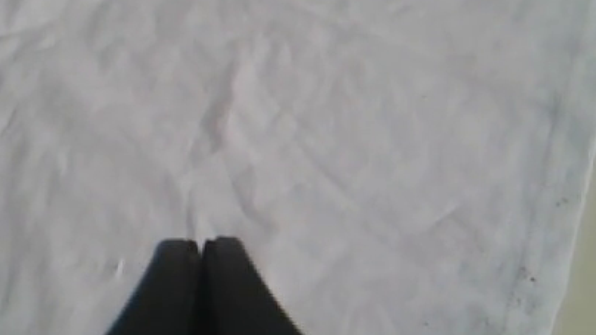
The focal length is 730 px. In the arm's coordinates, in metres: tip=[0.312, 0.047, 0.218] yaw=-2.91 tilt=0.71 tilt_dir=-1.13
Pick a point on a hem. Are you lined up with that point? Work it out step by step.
Hem: at (573, 133)
Where the gripper would land if lowered straight down: (273, 327)
Error right in the image ≈ 0.149 m
Error up in the image ≈ 0.093 m
Image right, in the arm's axes = (cos(yaw), sin(yaw)) = (cos(-2.91), sin(-2.91)) = (-0.973, -0.230)
Image up, in the arm's axes = (-sin(yaw), cos(yaw)) = (0.230, -0.973)
Move = error right × image right + error up × image up = 0.149 × (-0.973, -0.230) + 0.093 × (0.230, -0.973) = (-0.124, -0.125) m
New position = tip + move = (0.312, 0.047) + (-0.124, -0.125) = (0.188, -0.078) m
Distance to move = √((-0.124)² + (-0.125)²) = 0.176 m
Lined up (within 0.02 m)? 0.176 ≥ 0.02, so no
